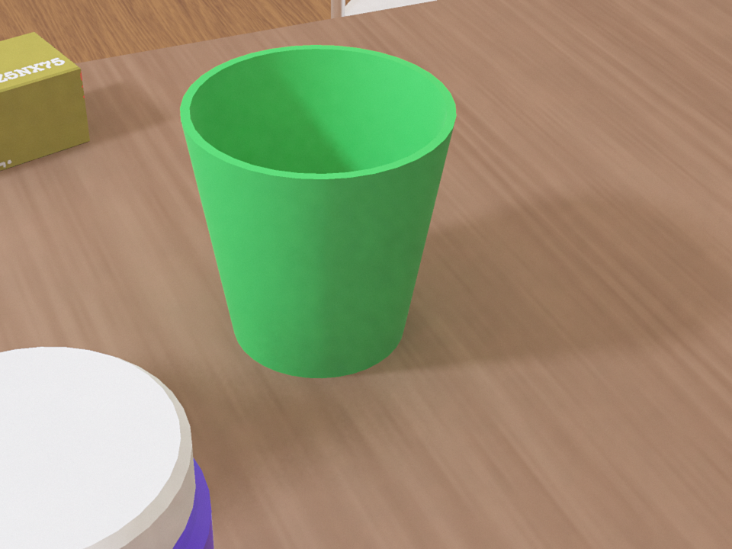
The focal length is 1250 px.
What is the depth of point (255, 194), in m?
0.374
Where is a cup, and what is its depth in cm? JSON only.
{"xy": [318, 233], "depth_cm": 38.0}
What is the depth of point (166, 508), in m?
0.222
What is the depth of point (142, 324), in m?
0.449
